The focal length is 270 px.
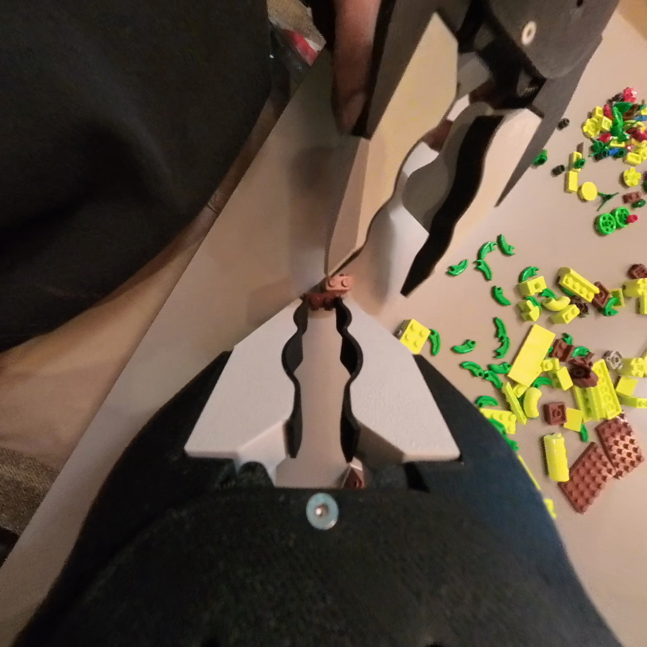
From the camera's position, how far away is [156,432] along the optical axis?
0.07 metres

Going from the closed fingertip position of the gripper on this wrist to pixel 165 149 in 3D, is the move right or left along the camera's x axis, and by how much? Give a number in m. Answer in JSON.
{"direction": "left", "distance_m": 0.072}

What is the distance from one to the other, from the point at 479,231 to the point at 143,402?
255 mm

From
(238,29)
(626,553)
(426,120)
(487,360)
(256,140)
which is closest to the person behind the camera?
(426,120)

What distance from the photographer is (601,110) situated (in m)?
0.23

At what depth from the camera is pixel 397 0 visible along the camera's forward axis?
0.09 meters

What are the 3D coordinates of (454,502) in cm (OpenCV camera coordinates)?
(2.6, 3.6, 5.5)

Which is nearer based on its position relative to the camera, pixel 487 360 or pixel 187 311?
pixel 187 311

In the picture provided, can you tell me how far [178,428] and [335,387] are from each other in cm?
11.9

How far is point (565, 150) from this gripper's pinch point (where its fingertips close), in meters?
0.26

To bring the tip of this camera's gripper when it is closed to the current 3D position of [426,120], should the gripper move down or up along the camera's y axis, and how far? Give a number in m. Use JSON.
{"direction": "up", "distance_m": 0.066}

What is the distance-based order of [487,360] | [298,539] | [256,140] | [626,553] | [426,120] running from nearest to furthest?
1. [298,539]
2. [426,120]
3. [256,140]
4. [487,360]
5. [626,553]

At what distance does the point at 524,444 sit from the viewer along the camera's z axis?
0.21m

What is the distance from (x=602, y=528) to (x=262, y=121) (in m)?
0.41

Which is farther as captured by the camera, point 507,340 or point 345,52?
point 507,340

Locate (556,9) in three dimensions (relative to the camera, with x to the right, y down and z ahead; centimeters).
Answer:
(8.4, -11.3, 9.8)

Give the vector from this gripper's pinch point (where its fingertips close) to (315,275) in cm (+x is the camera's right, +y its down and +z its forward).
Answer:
(-0.5, -1.7, 2.6)

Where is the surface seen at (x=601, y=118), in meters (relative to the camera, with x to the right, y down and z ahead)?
(0.237, -0.175, 0.231)

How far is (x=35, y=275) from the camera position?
0.399 ft

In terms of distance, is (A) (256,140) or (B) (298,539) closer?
(B) (298,539)

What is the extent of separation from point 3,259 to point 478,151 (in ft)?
0.69

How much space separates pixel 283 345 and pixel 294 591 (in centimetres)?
6.6

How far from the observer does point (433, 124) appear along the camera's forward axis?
0.11 m

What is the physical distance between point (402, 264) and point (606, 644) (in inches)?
7.01

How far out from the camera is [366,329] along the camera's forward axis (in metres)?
0.11

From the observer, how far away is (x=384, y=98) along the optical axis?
3.88 inches

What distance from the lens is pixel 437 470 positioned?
0.198 feet
